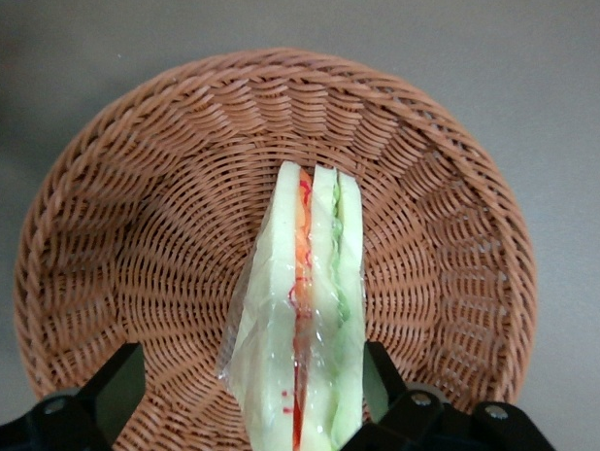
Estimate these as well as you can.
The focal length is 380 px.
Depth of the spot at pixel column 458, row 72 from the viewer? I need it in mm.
245 mm

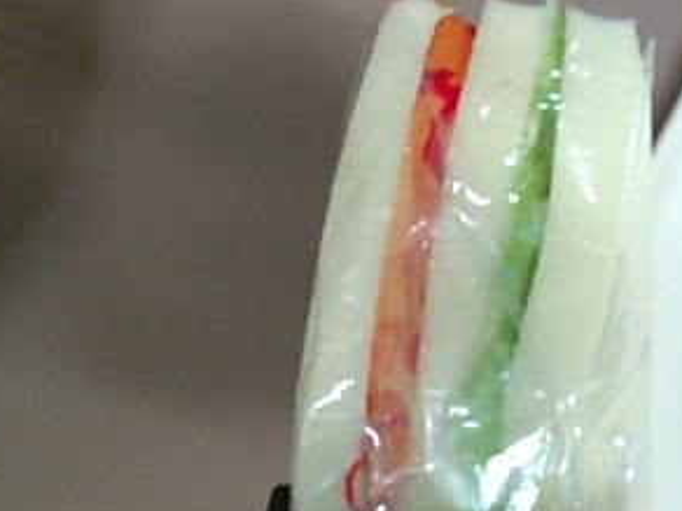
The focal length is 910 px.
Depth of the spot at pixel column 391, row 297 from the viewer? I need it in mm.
131 mm

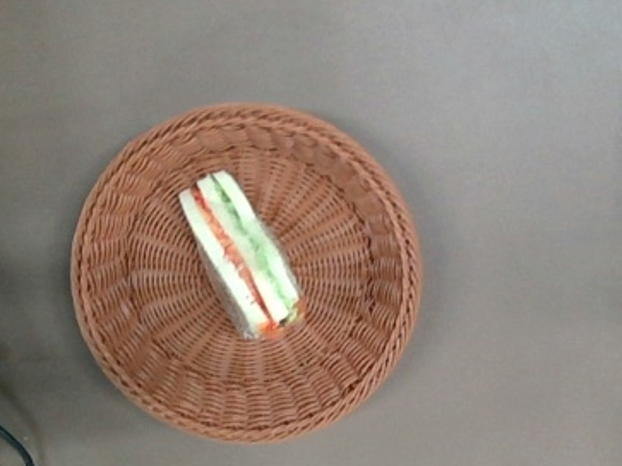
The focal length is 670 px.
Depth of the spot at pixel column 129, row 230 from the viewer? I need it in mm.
586 mm

